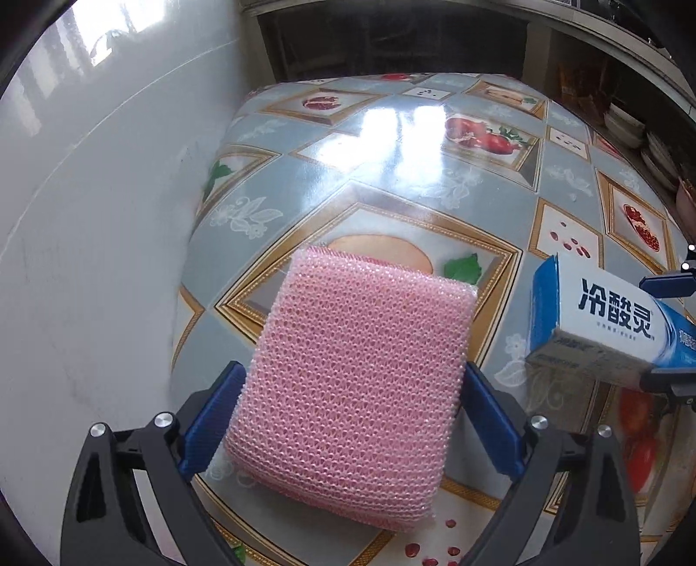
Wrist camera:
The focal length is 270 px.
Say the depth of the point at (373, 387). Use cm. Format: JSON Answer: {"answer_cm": 8.0}
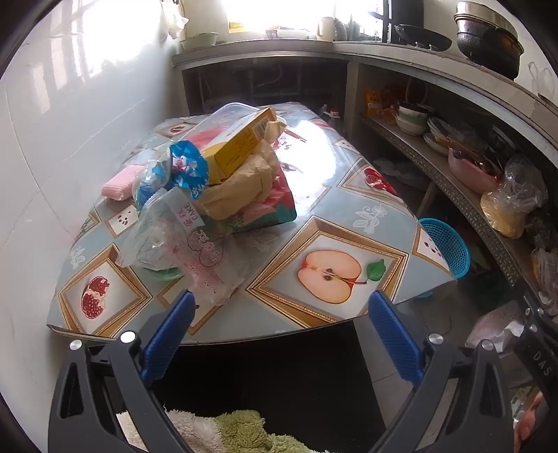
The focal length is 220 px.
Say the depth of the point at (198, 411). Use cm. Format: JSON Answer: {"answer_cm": 17.7}
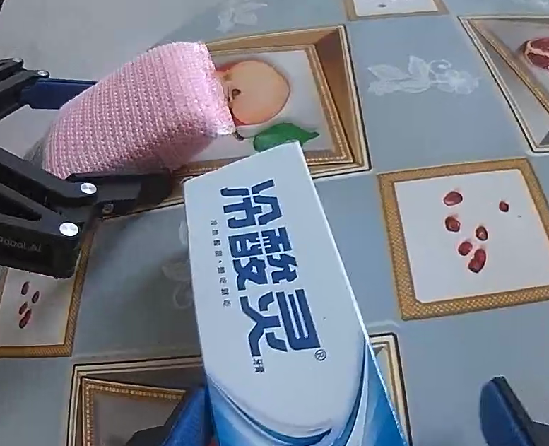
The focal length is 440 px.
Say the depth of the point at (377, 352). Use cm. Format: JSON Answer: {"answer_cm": 13.6}
